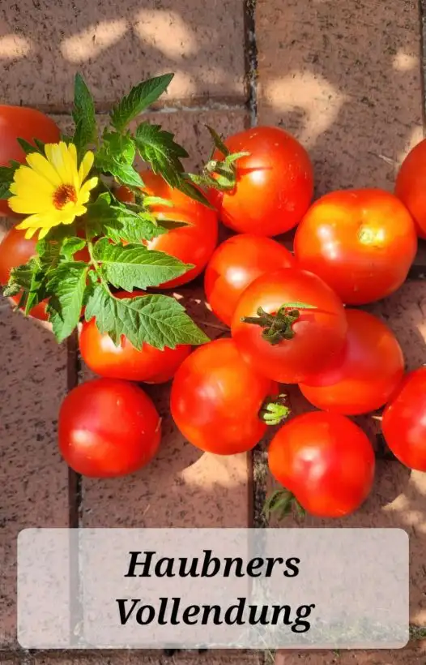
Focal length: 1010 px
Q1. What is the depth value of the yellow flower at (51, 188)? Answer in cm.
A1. 55.4 cm.

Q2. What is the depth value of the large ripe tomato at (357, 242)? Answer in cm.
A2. 56.6 cm.

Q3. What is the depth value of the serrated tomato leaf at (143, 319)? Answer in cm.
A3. 55.1 cm.

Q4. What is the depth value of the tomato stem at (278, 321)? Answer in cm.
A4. 51.8 cm.

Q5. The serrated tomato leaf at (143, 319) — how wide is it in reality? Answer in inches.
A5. Probably around 1.1 in.

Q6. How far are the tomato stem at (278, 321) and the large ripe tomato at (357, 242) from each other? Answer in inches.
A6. Close to 3.2 in.

